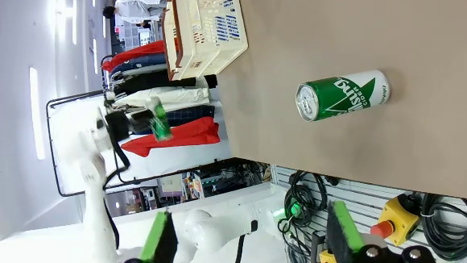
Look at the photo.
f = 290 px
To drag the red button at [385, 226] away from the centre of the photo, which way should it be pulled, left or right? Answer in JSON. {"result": "right"}
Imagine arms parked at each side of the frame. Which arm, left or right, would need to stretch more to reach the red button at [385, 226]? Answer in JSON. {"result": "left"}
